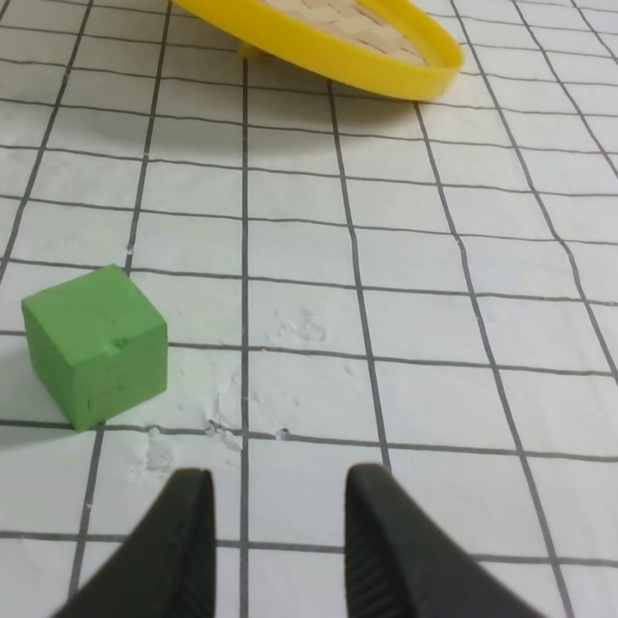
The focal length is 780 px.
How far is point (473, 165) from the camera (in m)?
0.393
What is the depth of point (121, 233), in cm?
33.0
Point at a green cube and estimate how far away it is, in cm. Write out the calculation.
Pixel: (95, 324)
Opposite edges: (68, 282), (129, 408)
Apparent size = sqrt((129 - 68)**2 + (408 - 282)**2) = 140 px
Actual size ~ 4.6 cm
Distance = focal length * actual size / apparent size = 780 * 4.6 / 140 = 25.6 cm
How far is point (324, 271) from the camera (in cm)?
32.4
